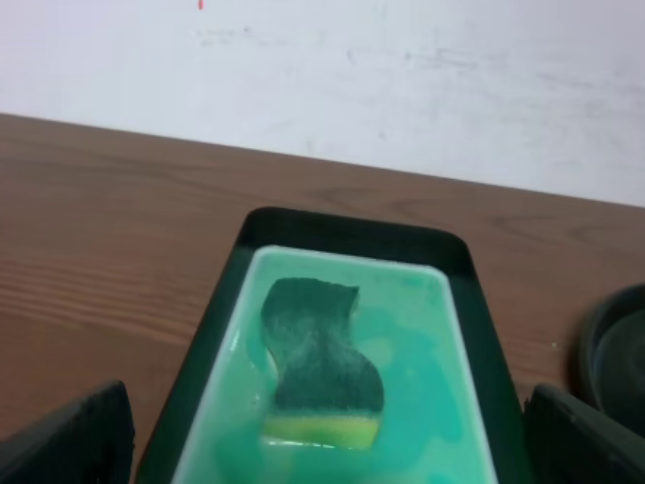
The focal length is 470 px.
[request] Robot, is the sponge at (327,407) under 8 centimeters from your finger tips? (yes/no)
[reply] no
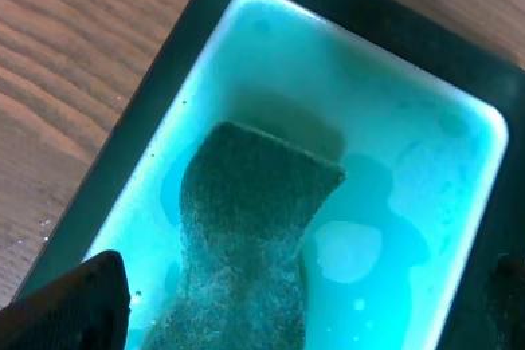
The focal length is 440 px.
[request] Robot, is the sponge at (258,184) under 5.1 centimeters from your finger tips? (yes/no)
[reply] no
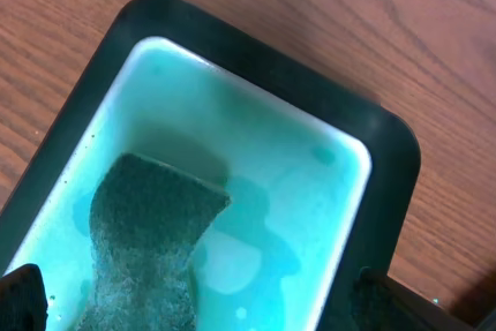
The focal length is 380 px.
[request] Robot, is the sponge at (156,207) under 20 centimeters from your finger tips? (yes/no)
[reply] yes
